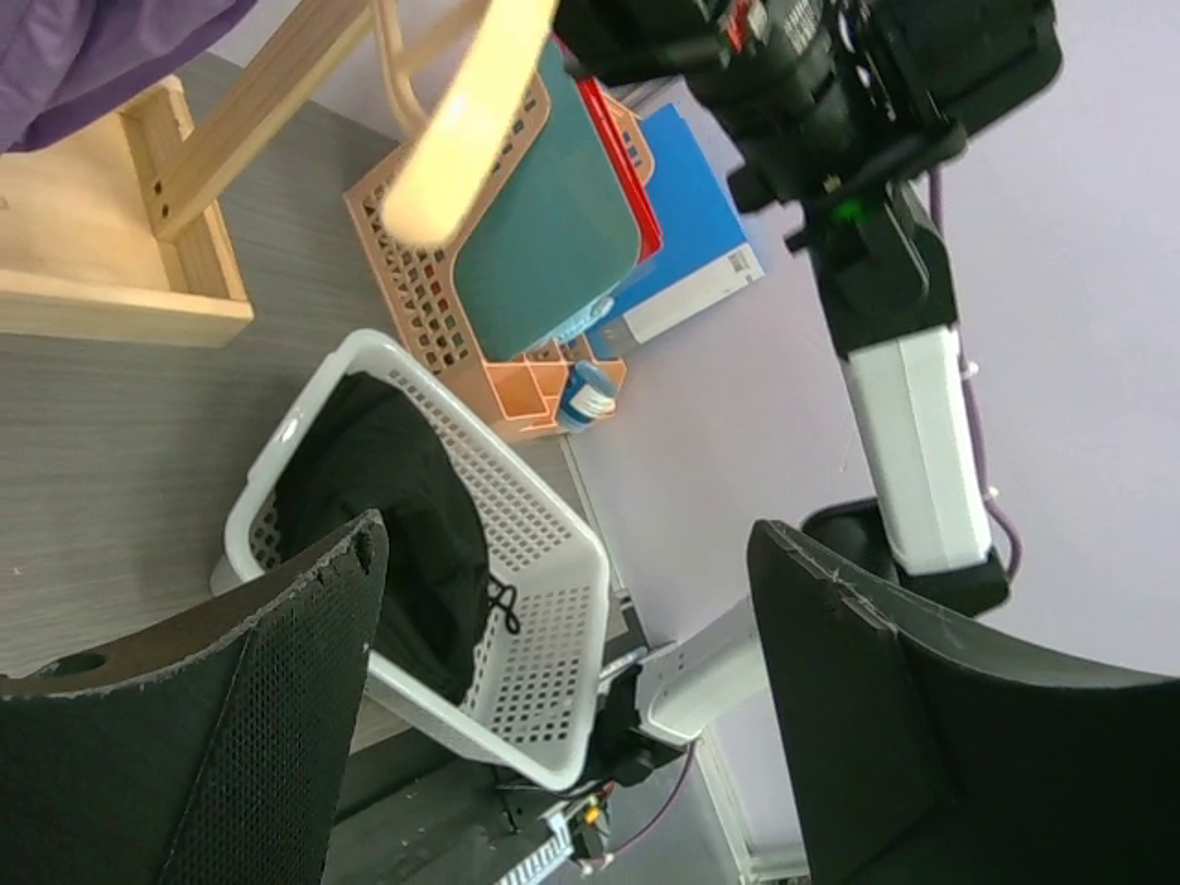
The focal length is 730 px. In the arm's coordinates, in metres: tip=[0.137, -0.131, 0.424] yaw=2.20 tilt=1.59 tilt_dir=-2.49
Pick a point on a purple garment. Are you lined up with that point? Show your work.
Purple garment: at (76, 56)
Where the gripper would land if lowered vertically: left of the picture
Offset right in the picture ≈ -0.139 m (as if seen from straight overhead; perspective puts the point's pixel right of the landing spot)
Offset up in the picture ≈ 0.237 m
Picture right, in the arm's axes = (cos(yaw), sin(yaw)) = (cos(2.20), sin(2.20)) = (-0.589, 0.808)
Picture up, in the arm's axes = (-sin(yaw), cos(yaw)) = (-0.808, -0.589)
Move = offset right × picture right + offset up × picture up = -0.139 × (-0.589, 0.808) + 0.237 × (-0.808, -0.589) = (-0.110, -0.252) m
Target = tip + move = (0.137, -0.131) + (-0.110, -0.252) = (0.027, -0.383) m
Distance to move = √((-0.110)² + (-0.252)²) = 0.275 m
Lined up (within 0.02 m)? 0.275 ≥ 0.02, so no
